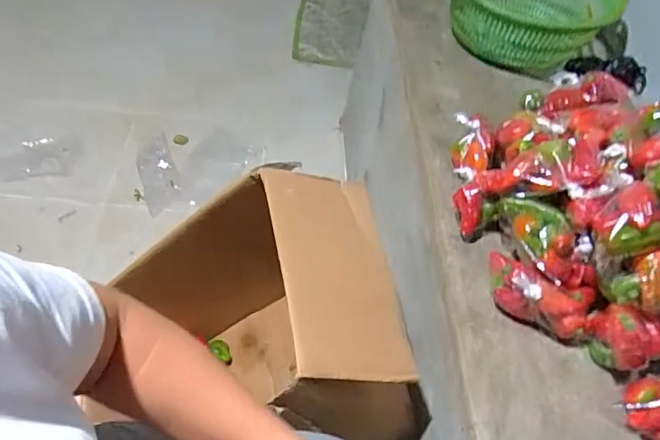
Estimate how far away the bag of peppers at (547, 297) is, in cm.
61.5
